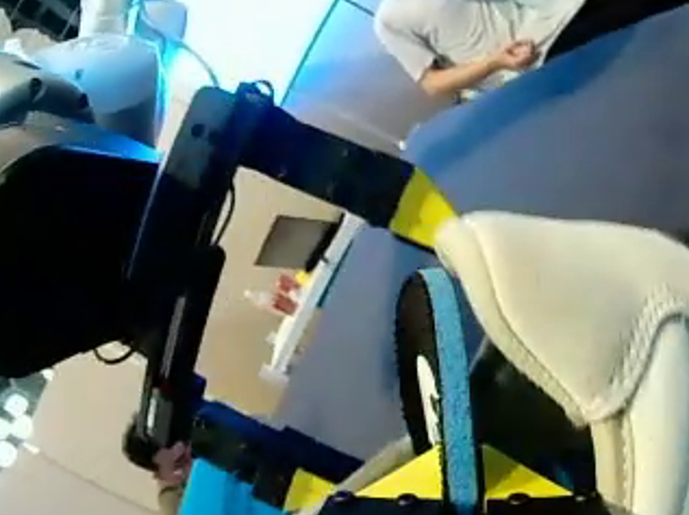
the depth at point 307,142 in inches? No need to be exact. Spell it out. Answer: Five inches.
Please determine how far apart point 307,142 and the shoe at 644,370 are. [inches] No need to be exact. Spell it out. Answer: Four inches.
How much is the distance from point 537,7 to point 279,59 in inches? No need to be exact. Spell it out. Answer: Forty-three inches.
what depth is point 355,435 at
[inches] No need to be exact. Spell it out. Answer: Eighteen inches.
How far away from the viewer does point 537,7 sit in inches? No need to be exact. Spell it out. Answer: Forty-four inches.
